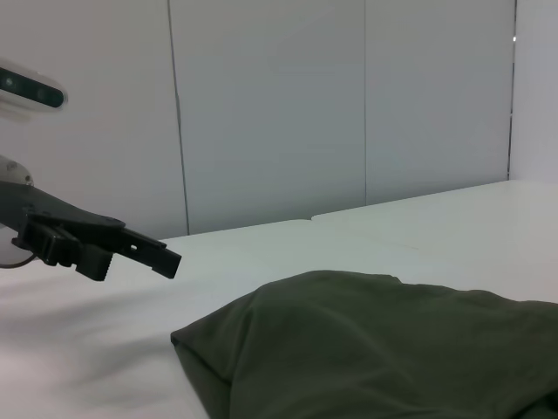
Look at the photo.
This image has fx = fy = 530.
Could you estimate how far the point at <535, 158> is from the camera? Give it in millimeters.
1188
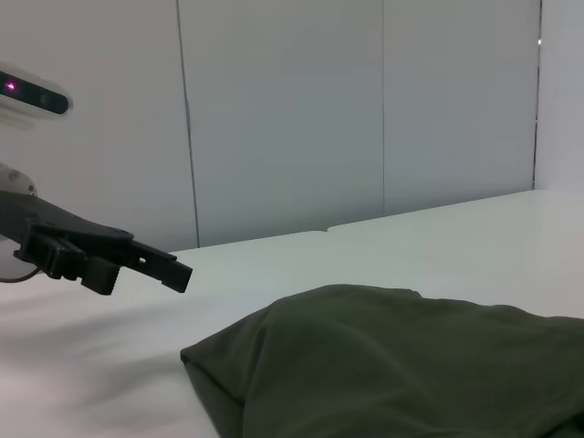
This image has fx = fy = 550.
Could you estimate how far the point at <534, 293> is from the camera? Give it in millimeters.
584
